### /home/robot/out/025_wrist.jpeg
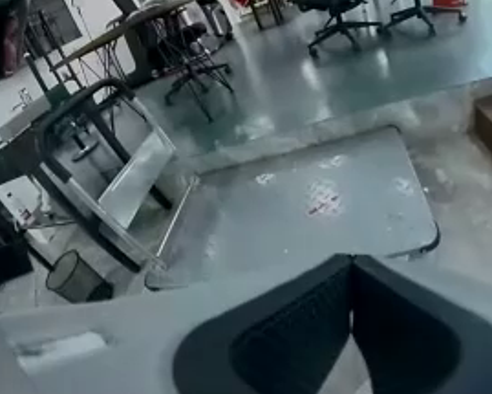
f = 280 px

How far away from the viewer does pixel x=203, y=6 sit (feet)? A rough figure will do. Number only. 12
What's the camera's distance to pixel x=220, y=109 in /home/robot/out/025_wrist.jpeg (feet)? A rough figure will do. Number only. 6
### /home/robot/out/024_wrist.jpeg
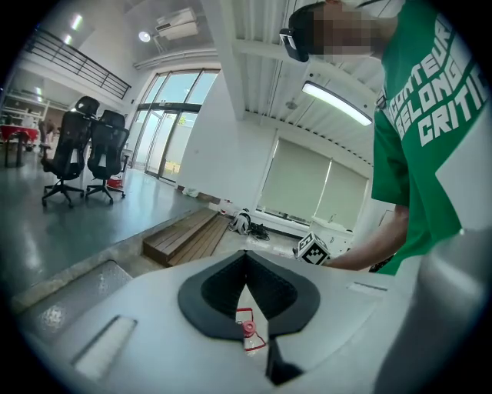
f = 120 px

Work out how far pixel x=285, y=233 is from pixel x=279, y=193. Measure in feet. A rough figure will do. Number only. 4
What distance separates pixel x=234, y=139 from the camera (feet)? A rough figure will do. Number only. 10
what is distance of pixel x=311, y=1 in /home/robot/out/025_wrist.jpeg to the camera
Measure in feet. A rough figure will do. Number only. 5
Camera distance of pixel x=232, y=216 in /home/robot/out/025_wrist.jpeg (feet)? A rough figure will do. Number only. 4
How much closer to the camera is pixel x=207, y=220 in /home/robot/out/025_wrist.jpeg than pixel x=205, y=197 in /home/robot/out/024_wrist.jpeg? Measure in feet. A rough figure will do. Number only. 6
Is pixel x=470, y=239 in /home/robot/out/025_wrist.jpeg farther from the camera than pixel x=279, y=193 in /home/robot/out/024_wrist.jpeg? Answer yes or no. No
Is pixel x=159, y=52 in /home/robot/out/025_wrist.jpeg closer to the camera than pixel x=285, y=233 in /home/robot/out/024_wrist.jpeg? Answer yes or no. Yes
